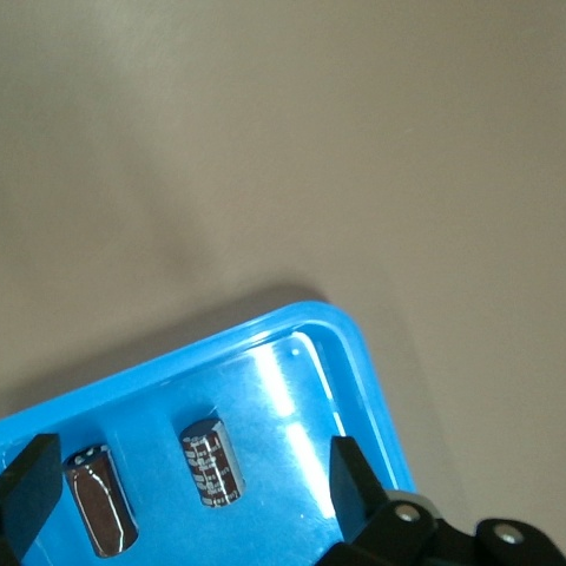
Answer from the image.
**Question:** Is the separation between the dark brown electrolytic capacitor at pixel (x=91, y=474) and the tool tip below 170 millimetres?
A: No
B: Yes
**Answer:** B: Yes

